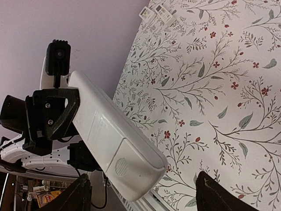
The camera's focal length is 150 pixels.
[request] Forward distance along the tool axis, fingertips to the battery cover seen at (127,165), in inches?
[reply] 0.3
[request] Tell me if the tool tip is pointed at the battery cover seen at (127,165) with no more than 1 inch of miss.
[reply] yes
